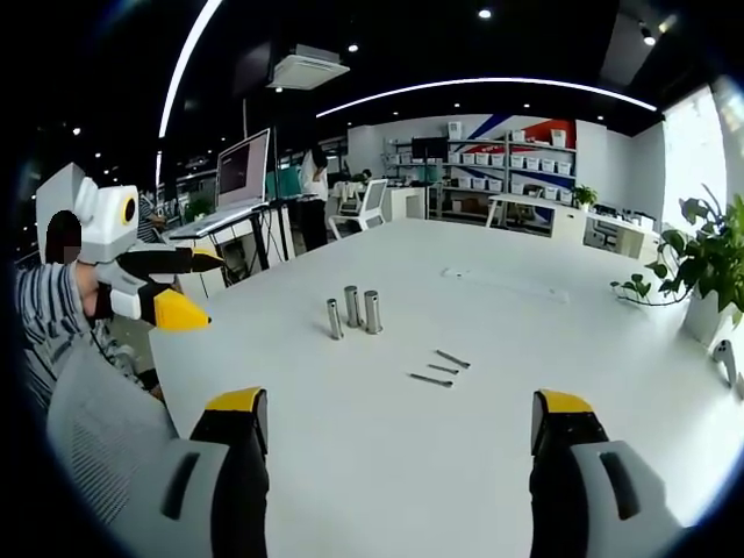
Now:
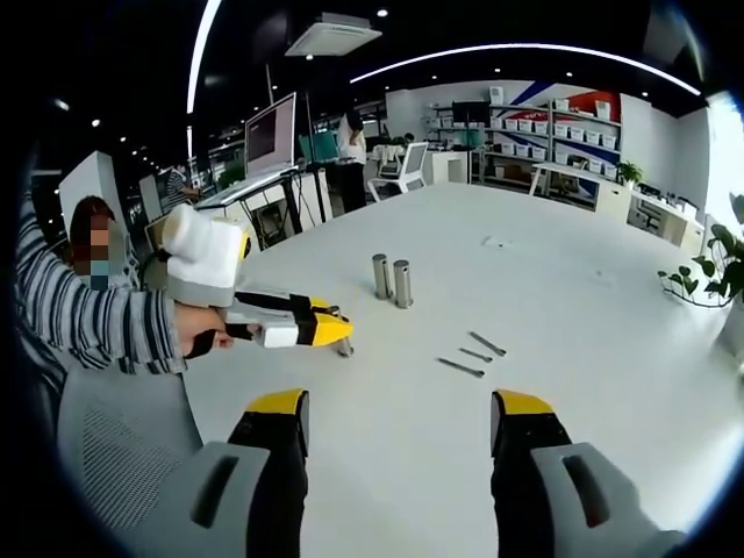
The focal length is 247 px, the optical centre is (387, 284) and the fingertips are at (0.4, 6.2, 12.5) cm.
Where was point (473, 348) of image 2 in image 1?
[440, 363]
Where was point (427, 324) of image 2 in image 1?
[396, 347]
